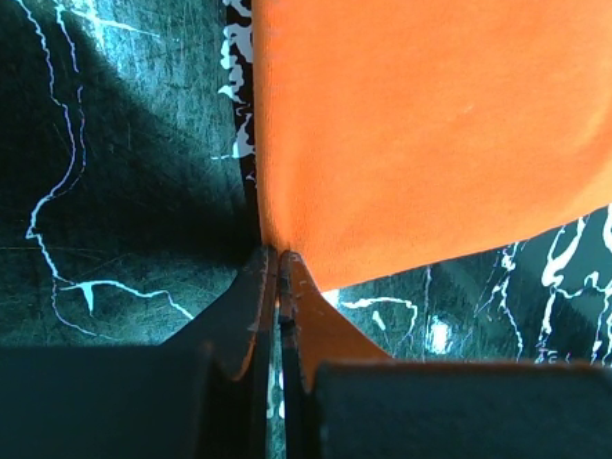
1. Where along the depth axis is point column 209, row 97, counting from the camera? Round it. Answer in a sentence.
The range from the camera to point column 209, row 97 is 12 centimeters.
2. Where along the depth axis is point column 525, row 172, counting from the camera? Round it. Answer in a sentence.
The range from the camera to point column 525, row 172 is 18 centimeters.
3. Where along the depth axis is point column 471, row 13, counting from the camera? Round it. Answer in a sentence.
The range from the camera to point column 471, row 13 is 14 centimeters.
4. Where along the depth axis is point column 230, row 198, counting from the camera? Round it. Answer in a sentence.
The range from the camera to point column 230, row 198 is 14 centimeters.
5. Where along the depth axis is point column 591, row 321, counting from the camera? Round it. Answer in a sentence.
The range from the camera to point column 591, row 321 is 29 centimeters.
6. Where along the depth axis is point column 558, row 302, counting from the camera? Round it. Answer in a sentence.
The range from the camera to point column 558, row 302 is 26 centimeters.
